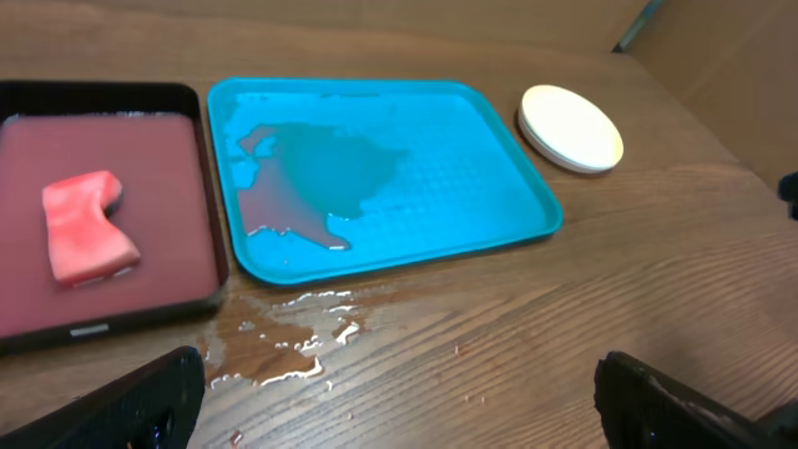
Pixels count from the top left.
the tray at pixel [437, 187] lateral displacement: Right 1.8 inches.
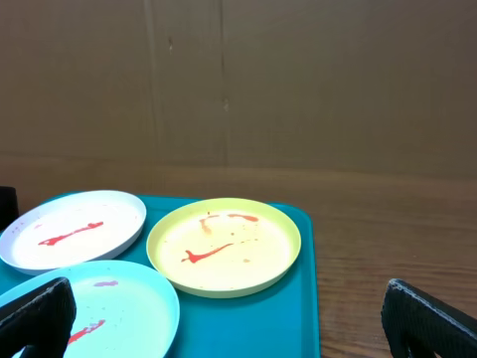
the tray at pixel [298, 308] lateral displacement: Right 2.7 inches.
